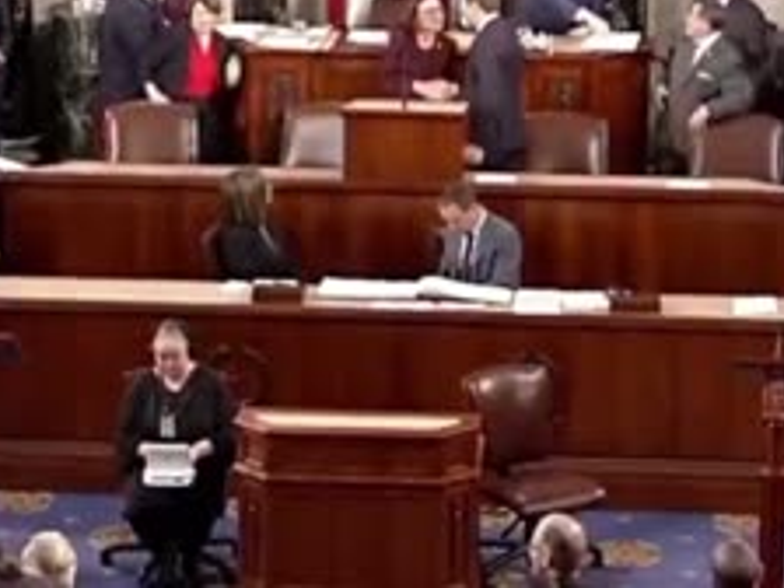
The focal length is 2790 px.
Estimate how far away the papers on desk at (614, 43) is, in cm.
1485.2
